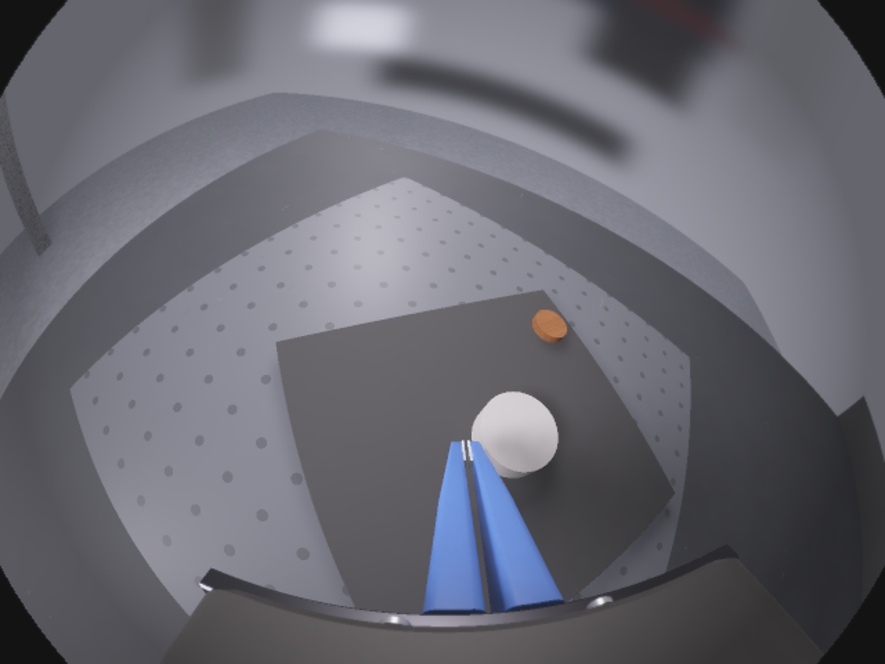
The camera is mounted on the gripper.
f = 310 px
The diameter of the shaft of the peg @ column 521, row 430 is 5 cm.
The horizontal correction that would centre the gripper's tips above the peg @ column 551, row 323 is 13 cm.
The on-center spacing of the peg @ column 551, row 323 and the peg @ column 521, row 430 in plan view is 10 cm.
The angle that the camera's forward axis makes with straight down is 40°.
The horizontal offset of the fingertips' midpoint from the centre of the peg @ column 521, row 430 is 4 cm.
